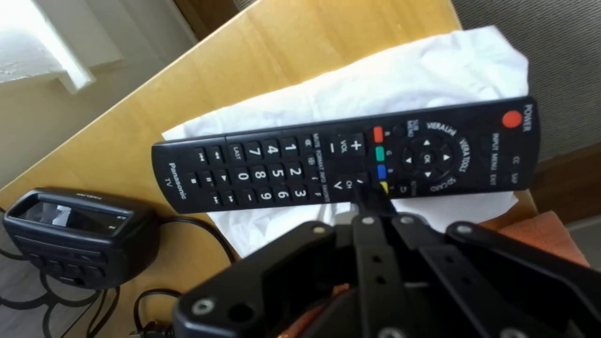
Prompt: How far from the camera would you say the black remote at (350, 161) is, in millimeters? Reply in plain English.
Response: The black remote at (350, 161) lies at roughly 189 millimeters from the camera.

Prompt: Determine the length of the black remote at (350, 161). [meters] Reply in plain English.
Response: Taking its longest dimension, the black remote at (350, 161) measures about 0.214 meters.

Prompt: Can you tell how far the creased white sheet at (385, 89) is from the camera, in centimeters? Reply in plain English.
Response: From the viewpoint of this photo, the creased white sheet at (385, 89) is 18.6 centimeters away.

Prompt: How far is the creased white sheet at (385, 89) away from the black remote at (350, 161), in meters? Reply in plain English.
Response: The black remote at (350, 161) lies at a distance from the creased white sheet at (385, 89) of about 0.043 meters.

